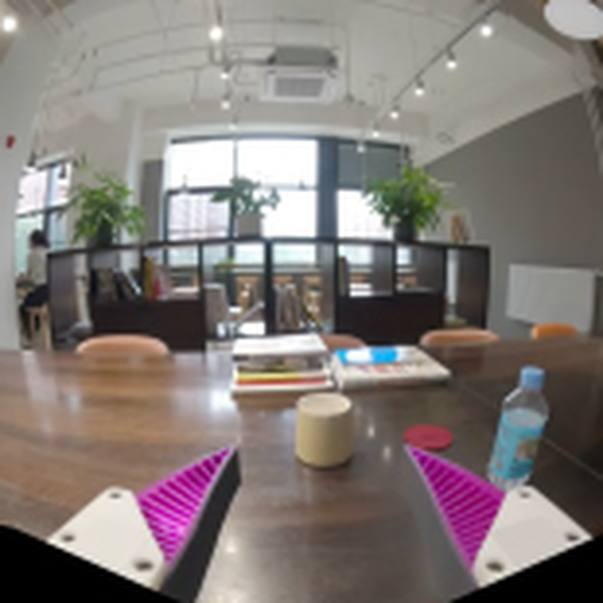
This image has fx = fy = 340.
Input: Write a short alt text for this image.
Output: A two-fingered gripper with magenta ridged pads faces a cream cup on a dark wooden table.
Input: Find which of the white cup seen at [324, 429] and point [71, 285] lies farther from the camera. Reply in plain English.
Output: I think point [71, 285].
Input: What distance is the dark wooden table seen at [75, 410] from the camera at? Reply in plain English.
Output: Estimated at 60.3 centimeters.
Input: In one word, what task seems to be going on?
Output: Grasping
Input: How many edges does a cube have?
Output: A cube has 12 edges.
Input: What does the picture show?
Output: It shows a gripper over a wooden table with a cream cup, a red coaster, a water bottle and stacked books, with shelves, plants and windows behind.
